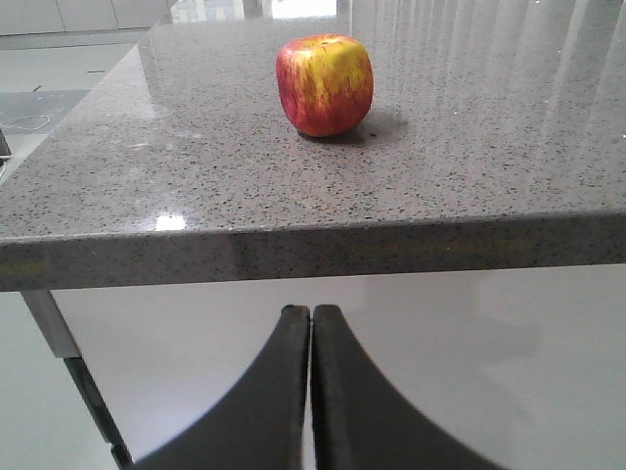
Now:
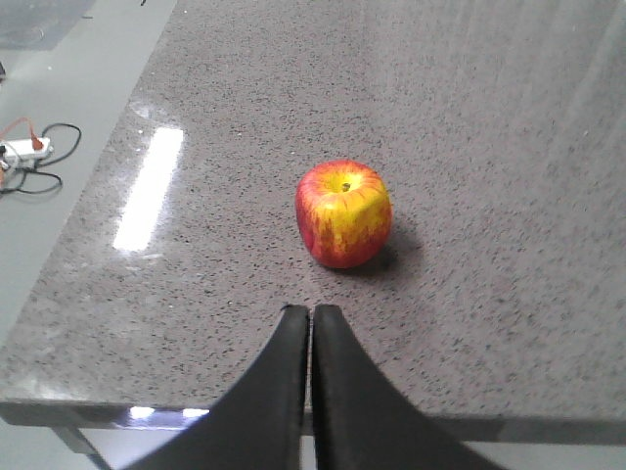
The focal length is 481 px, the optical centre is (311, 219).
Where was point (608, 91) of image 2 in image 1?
[576, 27]
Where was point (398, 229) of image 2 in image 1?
[384, 115]
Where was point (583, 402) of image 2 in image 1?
[590, 201]
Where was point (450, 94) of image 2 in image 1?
[426, 41]
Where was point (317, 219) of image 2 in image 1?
[297, 69]
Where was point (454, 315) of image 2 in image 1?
[446, 159]
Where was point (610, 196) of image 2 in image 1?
[591, 81]
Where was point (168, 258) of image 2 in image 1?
[153, 145]
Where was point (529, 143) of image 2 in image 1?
[506, 59]
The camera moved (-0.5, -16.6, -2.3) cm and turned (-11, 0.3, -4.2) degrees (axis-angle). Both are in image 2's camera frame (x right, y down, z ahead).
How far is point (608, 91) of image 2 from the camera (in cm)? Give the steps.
Match in image 1: (576, 27)
Lens distortion: small
Corrected for the turn = (576, 27) rotated by (11, -0.3, 4.2) degrees = (617, -67)
Parallax in y = -67 - 91 = -158 px
Pixels from centre = -67 - 219 = -286 px
Depth = (focal length · move down - pixels from centre · move ahead) / parallax = (481 · (-16.6) - (-286) · (-2.3)) / (-158) = (-7984.6 - 657.8) / (-158) = -8642.4 / (-158) = 54.7 cm
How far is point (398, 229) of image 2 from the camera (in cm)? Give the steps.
Match in image 1: (384, 115)
Lens distortion: small
Corrected for the turn = (384, 115) rotated by (11, -0.3, 4.2) degrees = (397, 19)
Parallax in y = 19 - 229 = -210 px
Pixels from centre = 19 - 219 = -200 px
Depth = (focal length · move down - pixels from centre · move ahead) / parallax = (481 · (-16.6) - (-200) · (-2.3)) / (-210) = (-7984.6 - 460) / (-210) = -8444.6 / (-210) = 40.2 cm
